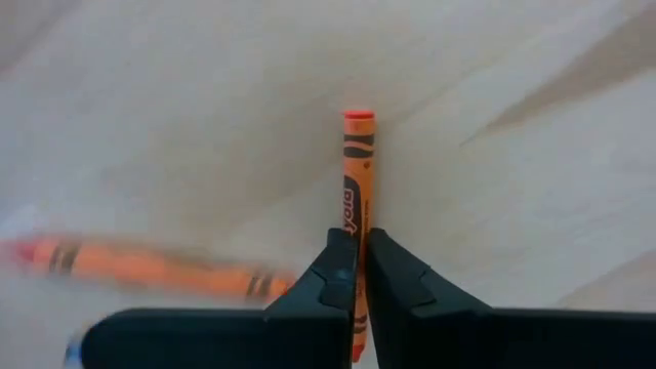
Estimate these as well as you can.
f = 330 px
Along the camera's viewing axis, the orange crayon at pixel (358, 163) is 9.5 centimeters out.
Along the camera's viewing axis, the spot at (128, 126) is 9.6 centimeters out.
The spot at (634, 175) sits 11.0 centimeters from the camera.
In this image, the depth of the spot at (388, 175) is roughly 10.5 centimeters.
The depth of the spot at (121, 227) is 10.5 centimeters.
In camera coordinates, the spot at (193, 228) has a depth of 10.6 centimeters.
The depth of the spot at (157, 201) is 10.3 centimeters.
